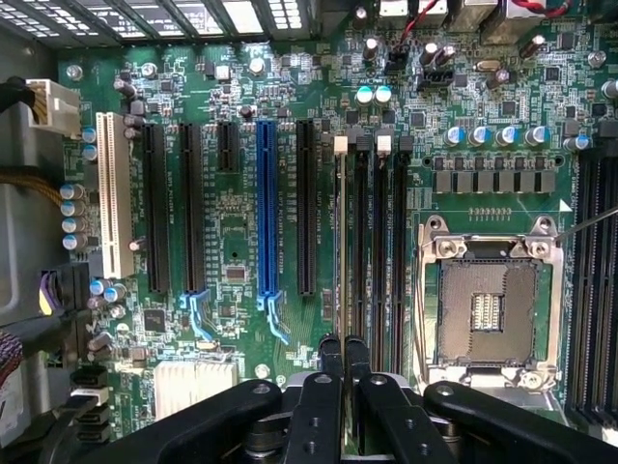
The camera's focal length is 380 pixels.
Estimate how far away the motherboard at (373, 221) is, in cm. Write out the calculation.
Real size ≈ 27.7 cm
Opposite edges: (68, 233), (594, 214)
Size in pixels = sqrt((594 - 68)^2 + (233 - 214)^2) = 526 px
Depth = focal length * real size / size in pixels = 380 * 27.7 / 526 = 20.0 cm
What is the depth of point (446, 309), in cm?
20.2
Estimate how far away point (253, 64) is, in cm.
19.8
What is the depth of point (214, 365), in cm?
21.0
